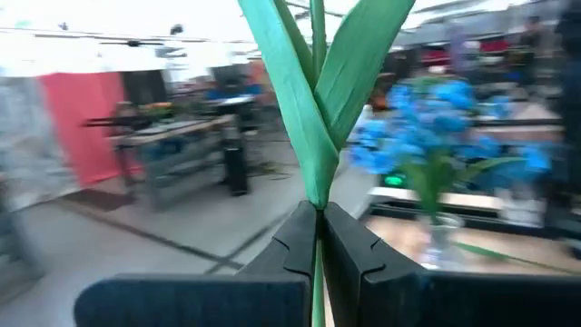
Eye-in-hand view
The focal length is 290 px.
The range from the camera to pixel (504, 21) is 9.8 ft.
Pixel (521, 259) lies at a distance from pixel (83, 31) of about 17.1 ft.
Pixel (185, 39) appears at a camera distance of 15.0 ft.
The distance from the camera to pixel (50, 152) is 13.4 ft.
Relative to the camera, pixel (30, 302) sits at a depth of 7.0 ft.
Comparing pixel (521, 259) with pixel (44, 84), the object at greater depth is pixel (44, 84).
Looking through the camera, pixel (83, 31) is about 13.2 ft away.
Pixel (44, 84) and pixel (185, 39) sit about 6.5 ft from each other.
